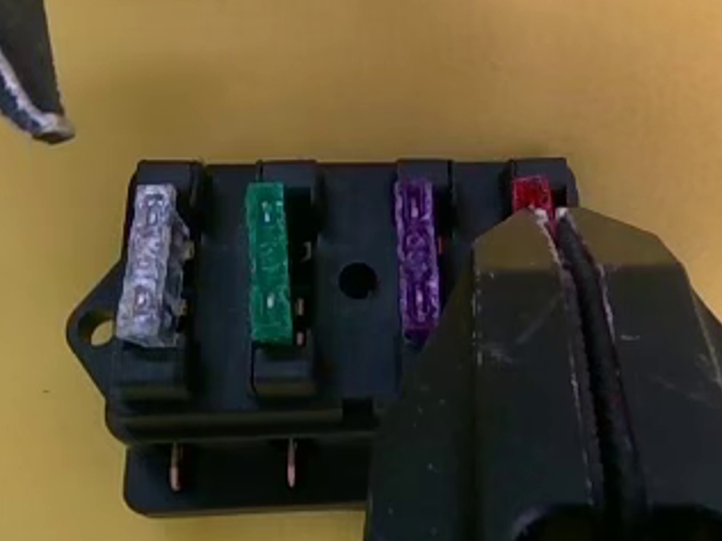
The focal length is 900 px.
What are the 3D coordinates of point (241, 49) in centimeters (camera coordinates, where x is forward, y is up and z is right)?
(16.5, 4.1, -2.2)

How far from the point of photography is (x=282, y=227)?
127mm

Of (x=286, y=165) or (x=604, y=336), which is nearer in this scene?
(x=604, y=336)

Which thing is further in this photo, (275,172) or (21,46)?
(275,172)

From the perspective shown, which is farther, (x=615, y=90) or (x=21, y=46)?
(x=615, y=90)

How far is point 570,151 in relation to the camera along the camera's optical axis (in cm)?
14.5

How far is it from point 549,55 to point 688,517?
108 mm

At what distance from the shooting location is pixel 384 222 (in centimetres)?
13.0

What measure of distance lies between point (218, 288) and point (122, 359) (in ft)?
0.05

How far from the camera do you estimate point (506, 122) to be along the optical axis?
15.0 centimetres

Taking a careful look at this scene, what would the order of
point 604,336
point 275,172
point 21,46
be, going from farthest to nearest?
1. point 275,172
2. point 21,46
3. point 604,336

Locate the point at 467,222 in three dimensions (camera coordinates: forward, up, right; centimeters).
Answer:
(13.1, 0.7, 1.6)

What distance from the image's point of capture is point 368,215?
13.1 centimetres

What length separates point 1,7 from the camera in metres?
0.10

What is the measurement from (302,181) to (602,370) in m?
0.07

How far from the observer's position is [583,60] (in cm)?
15.0

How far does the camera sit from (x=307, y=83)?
0.526 feet

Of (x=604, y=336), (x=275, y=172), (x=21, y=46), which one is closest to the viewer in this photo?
(x=604, y=336)

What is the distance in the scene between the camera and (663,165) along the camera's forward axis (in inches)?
5.55

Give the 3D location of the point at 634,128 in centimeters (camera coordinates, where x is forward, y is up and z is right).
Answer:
(14.4, 2.4, 4.6)
